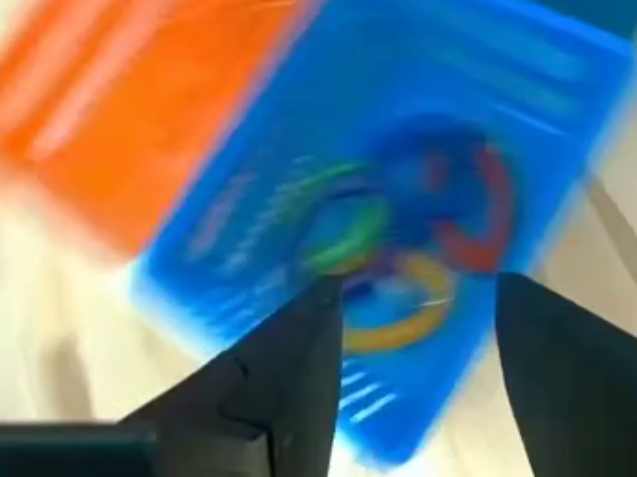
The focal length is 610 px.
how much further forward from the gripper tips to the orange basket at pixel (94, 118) 7.1 in.
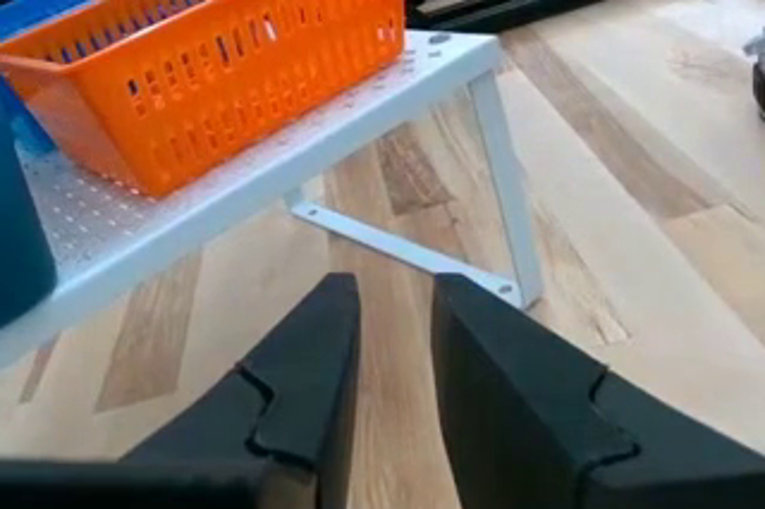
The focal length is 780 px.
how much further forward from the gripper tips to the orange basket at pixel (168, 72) 6.1 in.
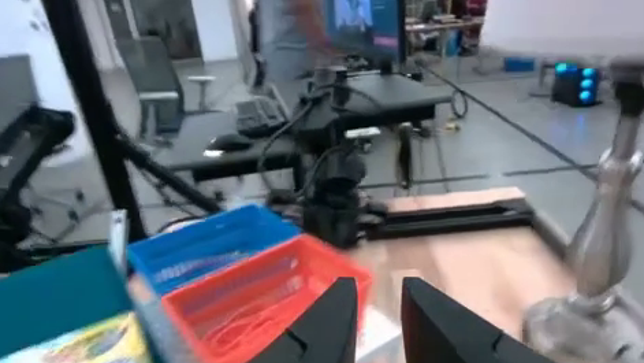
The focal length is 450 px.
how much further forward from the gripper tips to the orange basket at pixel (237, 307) 10.6 in.
